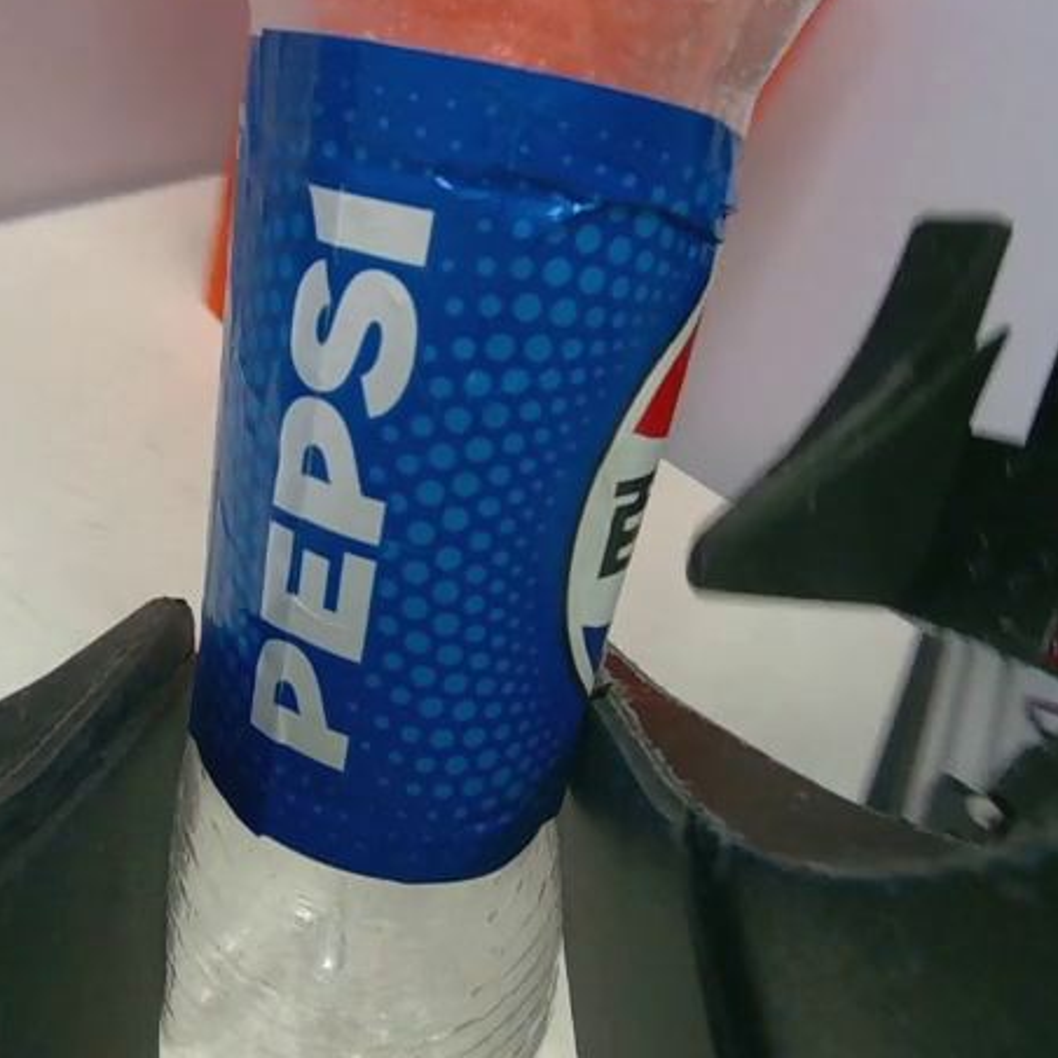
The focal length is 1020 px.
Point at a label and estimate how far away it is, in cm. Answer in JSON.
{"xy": [478, 202], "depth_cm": 7.8}
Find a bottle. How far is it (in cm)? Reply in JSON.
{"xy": [506, 80], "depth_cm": 7.6}
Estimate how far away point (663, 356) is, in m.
0.090
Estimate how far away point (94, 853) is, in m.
0.099
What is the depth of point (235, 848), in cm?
10.8
